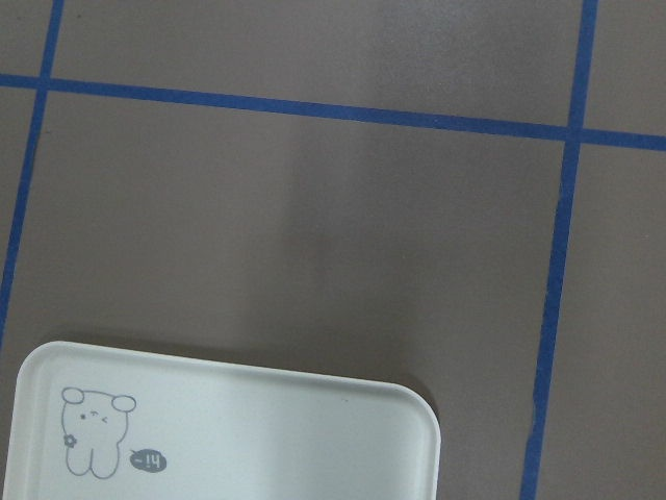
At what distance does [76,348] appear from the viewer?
0.361 meters

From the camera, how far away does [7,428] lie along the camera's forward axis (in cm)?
37.1

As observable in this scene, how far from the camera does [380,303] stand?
341 millimetres

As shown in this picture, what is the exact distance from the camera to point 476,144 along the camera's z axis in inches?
13.31

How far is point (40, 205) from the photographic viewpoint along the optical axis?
0.378 metres

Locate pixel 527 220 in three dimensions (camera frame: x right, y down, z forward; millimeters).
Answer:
(134, -19, 331)

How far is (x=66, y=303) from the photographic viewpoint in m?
0.370

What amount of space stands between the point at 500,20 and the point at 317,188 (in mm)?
175

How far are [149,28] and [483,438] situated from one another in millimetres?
391

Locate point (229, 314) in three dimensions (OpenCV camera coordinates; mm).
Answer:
(-76, 48, 354)

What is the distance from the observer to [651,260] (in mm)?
319

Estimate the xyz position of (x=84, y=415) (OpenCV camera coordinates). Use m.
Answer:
(-0.187, 0.125, 0.360)

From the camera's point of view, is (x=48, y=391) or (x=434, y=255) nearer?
(x=434, y=255)

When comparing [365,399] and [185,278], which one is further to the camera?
[185,278]

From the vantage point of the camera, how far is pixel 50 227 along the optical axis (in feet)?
1.232

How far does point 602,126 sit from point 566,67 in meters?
0.048

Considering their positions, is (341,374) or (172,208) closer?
(341,374)

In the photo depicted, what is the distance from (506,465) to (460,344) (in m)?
0.086

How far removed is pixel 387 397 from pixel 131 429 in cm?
19.1

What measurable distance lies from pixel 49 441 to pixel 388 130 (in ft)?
1.130

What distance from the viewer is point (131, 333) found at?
36.3 centimetres
